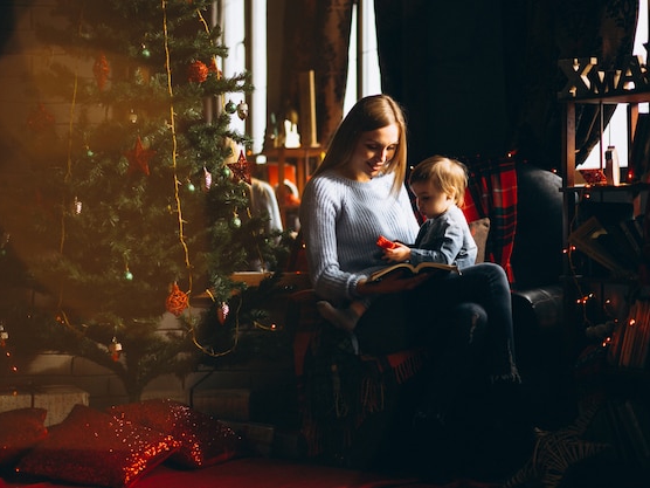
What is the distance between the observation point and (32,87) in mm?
4078

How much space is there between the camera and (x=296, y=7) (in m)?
7.82

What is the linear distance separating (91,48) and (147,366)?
1202 mm

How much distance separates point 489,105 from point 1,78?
234 cm

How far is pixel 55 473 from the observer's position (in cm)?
348

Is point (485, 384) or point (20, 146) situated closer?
point (485, 384)

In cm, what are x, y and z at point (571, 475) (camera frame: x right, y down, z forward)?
(75, 70, 331)

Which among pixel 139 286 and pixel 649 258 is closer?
pixel 649 258

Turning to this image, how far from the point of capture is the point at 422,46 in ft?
18.4

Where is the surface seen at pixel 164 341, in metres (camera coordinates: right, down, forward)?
(-0.61, 0.37, 4.12)

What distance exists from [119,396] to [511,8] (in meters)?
2.45

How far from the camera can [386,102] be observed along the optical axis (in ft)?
12.1

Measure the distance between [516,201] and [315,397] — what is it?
4.33 feet

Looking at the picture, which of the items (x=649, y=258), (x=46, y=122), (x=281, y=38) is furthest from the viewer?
(x=281, y=38)

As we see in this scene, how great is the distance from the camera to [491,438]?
11.4 ft

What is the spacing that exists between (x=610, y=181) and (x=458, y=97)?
194 centimetres

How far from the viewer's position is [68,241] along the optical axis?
396cm

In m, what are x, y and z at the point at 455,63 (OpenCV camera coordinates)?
(0.66, -0.91, 5.52)

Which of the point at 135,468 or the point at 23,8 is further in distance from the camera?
the point at 23,8

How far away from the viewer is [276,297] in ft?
13.9

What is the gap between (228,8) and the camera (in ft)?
34.6

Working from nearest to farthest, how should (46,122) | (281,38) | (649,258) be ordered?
(649,258)
(46,122)
(281,38)

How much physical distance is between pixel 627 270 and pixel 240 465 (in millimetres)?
1439
